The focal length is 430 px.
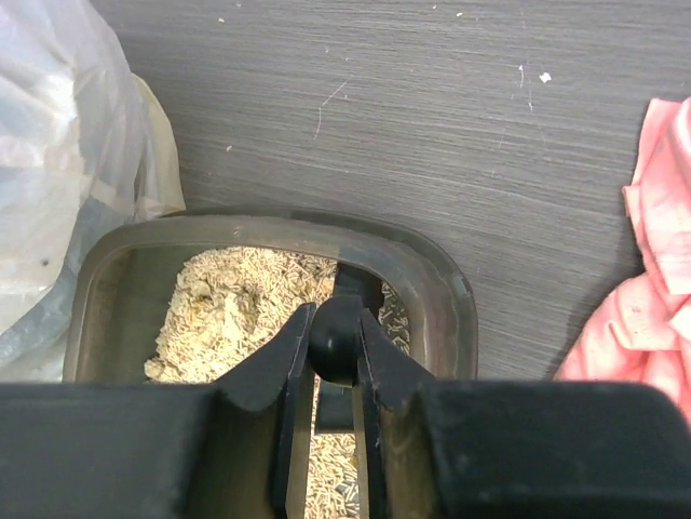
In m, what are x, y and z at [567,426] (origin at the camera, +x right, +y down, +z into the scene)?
(0.018, 0.012, 0.032)

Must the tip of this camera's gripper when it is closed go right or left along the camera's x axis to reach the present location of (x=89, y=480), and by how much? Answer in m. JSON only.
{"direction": "left", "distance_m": 0.016}

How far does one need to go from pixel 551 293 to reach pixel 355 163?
0.568 feet

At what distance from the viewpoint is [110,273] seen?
271 millimetres

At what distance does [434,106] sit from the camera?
331mm

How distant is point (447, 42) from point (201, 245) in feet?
0.84

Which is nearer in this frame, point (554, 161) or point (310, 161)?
point (554, 161)

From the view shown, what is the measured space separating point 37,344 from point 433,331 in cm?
24.9

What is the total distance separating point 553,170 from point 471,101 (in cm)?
8.1

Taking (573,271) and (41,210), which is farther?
(573,271)

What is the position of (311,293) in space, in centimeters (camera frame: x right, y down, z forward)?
(-2.1, 2.1, 31.0)

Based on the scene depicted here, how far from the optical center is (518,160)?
308mm

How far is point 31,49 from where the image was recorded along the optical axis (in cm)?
16.8

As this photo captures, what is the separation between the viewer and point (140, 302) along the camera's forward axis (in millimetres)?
321

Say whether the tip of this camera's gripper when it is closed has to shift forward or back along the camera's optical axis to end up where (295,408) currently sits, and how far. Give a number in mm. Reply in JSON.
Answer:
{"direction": "back", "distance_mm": 74}

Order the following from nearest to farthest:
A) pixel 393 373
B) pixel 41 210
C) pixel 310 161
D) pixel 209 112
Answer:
pixel 393 373
pixel 41 210
pixel 310 161
pixel 209 112

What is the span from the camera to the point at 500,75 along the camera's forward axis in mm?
322

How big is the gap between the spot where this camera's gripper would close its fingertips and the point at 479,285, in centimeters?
18.2

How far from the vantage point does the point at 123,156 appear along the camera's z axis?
0.27 meters

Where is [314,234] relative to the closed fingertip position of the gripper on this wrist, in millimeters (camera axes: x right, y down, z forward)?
(-11, -33, 68)

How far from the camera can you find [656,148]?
27.2 centimetres

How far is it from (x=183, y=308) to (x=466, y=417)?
328mm

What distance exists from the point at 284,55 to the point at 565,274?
0.958 feet

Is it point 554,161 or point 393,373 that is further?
point 554,161

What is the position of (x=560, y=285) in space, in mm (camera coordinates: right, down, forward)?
(150, 15, 287)

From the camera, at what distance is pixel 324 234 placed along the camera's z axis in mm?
217

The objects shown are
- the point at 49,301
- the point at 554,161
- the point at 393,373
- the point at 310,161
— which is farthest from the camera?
the point at 310,161
